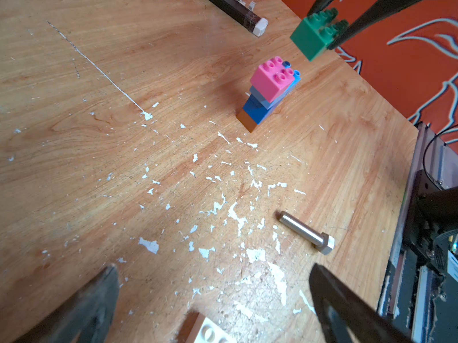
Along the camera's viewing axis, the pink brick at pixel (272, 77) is 0.217 metres out.
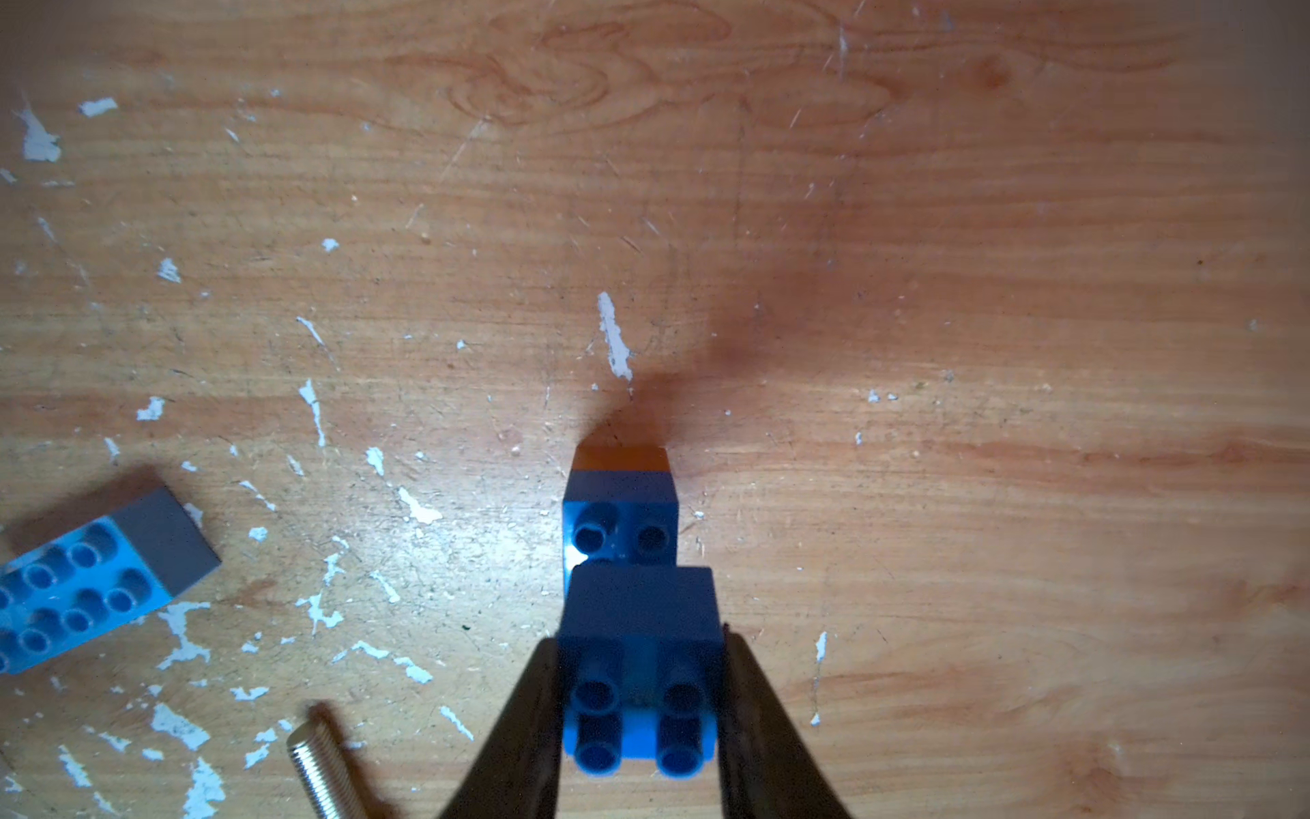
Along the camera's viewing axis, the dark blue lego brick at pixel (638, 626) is 0.084 metres out.
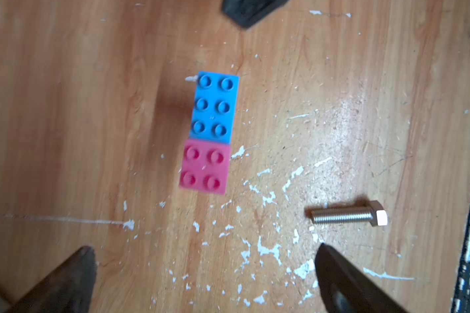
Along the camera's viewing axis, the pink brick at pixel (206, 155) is 0.149 metres out.
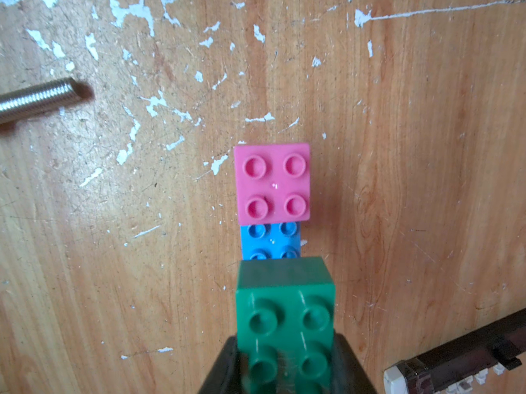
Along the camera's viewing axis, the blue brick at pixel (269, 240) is 0.104 metres out.
